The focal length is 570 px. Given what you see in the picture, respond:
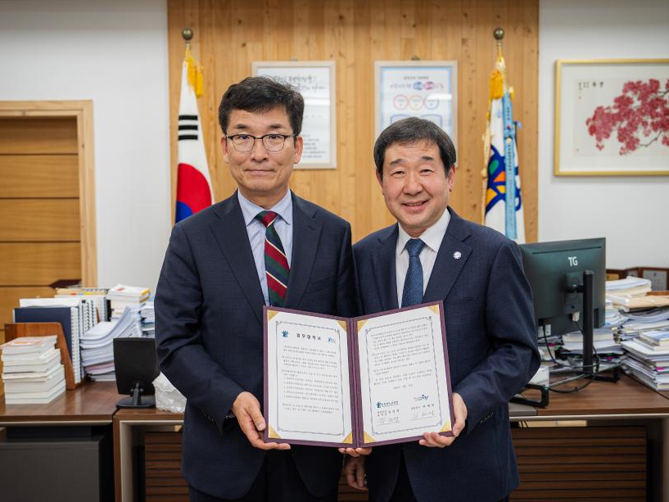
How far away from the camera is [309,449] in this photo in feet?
4.28

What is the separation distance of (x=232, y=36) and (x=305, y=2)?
54 cm

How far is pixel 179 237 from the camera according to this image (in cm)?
136

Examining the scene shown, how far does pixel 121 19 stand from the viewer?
152 inches

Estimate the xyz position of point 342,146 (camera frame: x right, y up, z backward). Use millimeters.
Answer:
(57, 715, -3918)

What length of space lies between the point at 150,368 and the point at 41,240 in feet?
8.29

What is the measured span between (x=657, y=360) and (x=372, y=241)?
1409 mm

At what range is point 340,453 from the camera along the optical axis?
1.39 metres

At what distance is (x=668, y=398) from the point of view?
2.09 m

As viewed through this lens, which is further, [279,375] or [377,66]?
[377,66]

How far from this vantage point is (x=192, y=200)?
140 inches

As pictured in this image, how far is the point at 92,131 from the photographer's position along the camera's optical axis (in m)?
3.91

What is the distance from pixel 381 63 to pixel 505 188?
1186mm

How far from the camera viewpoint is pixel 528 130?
3.91 metres

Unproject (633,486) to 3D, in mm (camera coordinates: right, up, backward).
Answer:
(1108, -874, -2104)

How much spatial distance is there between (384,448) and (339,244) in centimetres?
50

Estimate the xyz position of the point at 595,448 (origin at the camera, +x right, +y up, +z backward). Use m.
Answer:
(0.97, -0.73, -2.11)

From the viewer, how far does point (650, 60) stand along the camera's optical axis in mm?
3852

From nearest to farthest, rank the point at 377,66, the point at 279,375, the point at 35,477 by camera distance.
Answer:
the point at 279,375, the point at 35,477, the point at 377,66

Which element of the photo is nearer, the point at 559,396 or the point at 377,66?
the point at 559,396

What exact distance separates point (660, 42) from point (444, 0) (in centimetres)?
151

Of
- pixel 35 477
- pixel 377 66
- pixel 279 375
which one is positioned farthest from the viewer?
pixel 377 66
